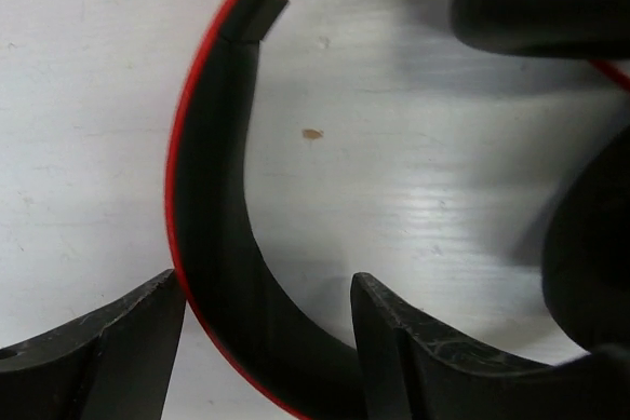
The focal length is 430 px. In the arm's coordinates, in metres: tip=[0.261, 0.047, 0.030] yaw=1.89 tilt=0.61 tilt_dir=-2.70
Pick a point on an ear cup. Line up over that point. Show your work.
Ear cup: pixel (592, 253)
Going straight down, the gripper lands at: (271, 267)
Offset right in the image ≈ 0.104 m
Offset up in the image ≈ 0.015 m
Image right, in the arm's axes = (cos(yaw), sin(yaw)) = (cos(1.89), sin(1.89)) = (-0.314, 0.949)
Image up, in the arm's axes = (-sin(yaw), cos(yaw)) = (-0.949, -0.314)
Move = offset right * image right + offset up * image up = 0.104 * (-0.314, 0.949) + 0.015 * (-0.949, -0.314) = (-0.047, 0.094) m
New position = tip + move = (0.261, 0.047) + (-0.047, 0.094) = (0.214, 0.141) m
Distance to move = sqrt((-0.047)^2 + 0.094^2) = 0.105 m
Lined up before the move (within 0.02 m)? 0.105 >= 0.02, so no
